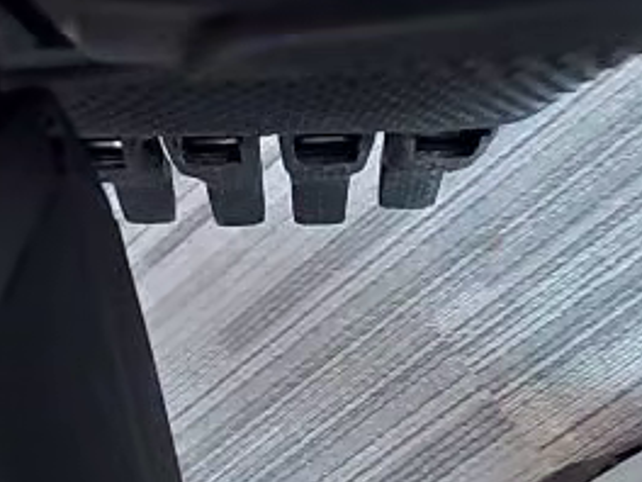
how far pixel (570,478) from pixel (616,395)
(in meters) I get 0.07m.
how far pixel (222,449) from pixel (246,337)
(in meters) I get 0.10m.
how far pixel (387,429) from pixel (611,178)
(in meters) I get 0.26m.
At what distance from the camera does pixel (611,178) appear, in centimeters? The camera is 60cm from pixel (611,178).
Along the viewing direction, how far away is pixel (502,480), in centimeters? About 55cm from the camera.
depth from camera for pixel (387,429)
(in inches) Looks like 23in.
